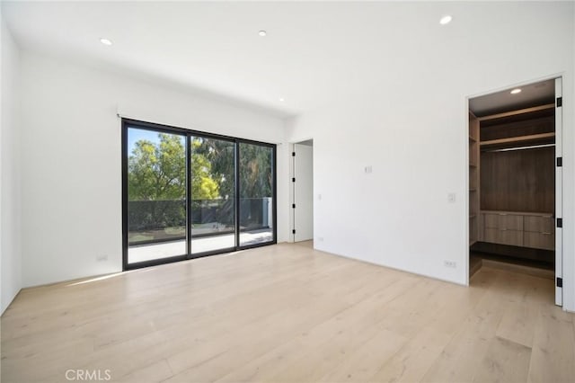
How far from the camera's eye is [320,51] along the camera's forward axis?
295cm

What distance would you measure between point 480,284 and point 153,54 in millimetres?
5071

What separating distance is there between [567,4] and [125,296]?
5.33 metres

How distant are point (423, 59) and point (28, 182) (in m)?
5.12

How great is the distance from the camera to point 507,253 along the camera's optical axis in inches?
168

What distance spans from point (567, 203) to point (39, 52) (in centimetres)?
615

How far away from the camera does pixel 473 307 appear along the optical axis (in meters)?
2.58

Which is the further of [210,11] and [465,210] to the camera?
[465,210]

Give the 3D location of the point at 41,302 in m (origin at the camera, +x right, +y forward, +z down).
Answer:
(-2.64, 2.65, 1.19)

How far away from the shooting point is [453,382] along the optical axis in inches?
61.1

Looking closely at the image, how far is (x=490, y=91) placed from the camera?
2961mm

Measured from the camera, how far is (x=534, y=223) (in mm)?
3691

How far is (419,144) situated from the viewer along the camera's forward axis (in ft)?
11.9

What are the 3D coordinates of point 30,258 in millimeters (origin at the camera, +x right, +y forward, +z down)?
(-3179, 3047, 827)

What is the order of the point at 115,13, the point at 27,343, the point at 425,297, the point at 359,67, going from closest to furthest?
1. the point at 27,343
2. the point at 115,13
3. the point at 425,297
4. the point at 359,67

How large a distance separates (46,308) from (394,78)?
5.06m

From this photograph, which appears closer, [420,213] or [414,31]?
[414,31]

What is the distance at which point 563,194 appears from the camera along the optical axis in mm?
2490

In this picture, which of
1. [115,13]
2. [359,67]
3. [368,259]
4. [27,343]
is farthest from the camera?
[368,259]

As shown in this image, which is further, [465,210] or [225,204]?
[225,204]

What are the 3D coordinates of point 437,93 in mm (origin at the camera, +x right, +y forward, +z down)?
(2068, 3410, -1347)

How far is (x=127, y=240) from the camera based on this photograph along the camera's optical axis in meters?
3.76

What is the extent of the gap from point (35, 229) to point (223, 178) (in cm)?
270
